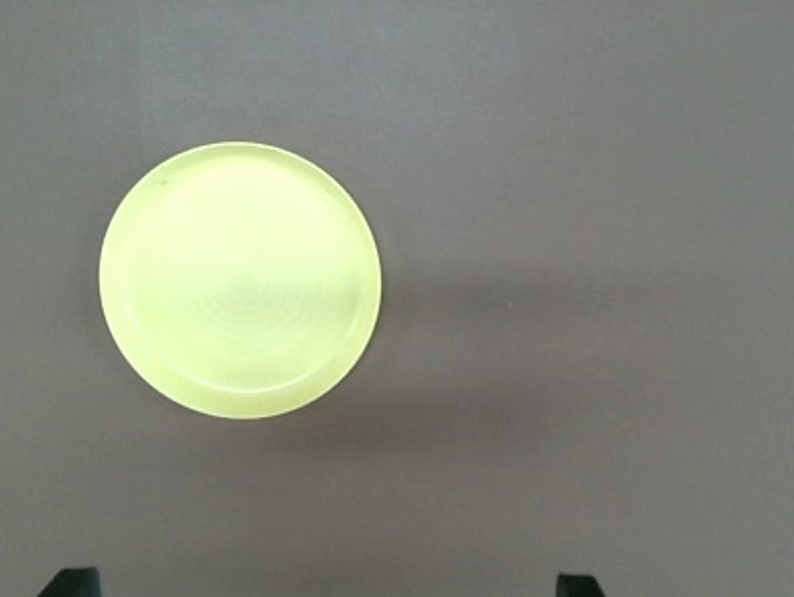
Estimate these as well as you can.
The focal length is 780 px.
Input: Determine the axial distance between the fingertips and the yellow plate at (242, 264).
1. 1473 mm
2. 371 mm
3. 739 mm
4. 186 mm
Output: 2
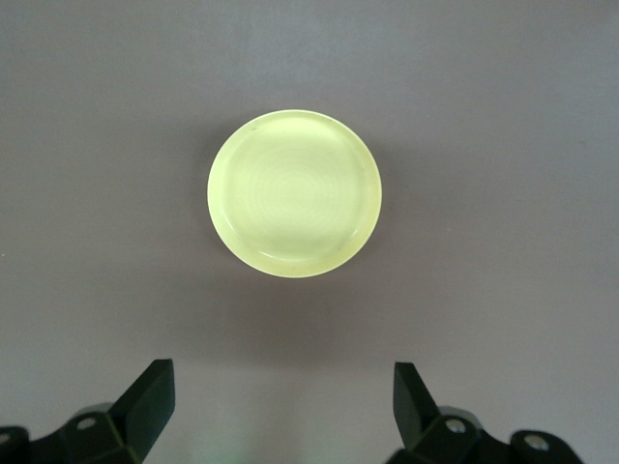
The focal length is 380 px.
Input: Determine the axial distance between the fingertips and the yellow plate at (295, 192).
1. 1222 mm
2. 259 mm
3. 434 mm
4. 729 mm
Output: 2
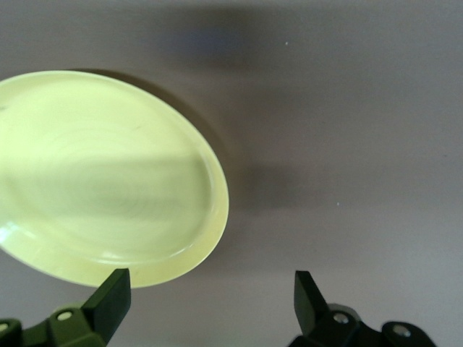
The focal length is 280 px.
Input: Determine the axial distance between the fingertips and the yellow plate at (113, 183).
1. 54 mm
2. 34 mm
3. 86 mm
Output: 1
